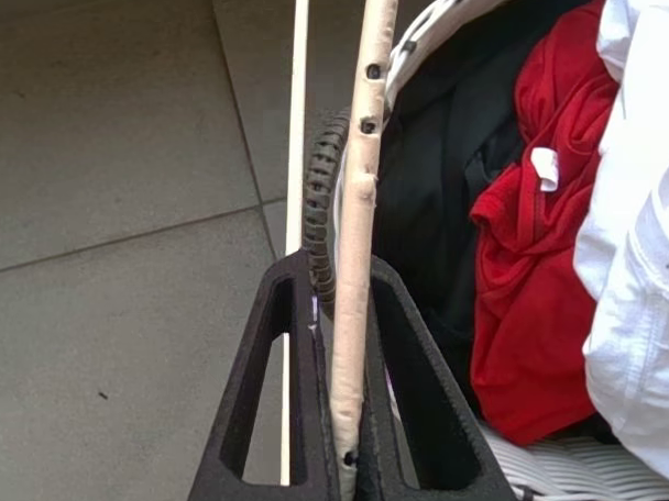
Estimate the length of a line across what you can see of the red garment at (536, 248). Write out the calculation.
Physical span ≈ 26.0 cm
Endpoints: (522, 444), (553, 27)
Span in pixels = sqrt((553 - 522)^2 + (444 - 27)^2) = 418 px
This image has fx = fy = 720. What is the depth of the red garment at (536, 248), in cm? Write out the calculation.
Distance = focal length * physical span / span in pixels = 720 * 26.0 / 418 = 44.8 cm
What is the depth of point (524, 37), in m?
0.459
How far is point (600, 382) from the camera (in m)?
0.372
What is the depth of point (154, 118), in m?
0.716
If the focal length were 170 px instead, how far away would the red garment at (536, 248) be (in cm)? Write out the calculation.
Distance = focal length * physical span / span in pixels = 170 * 26.0 / 418 = 10.6 cm
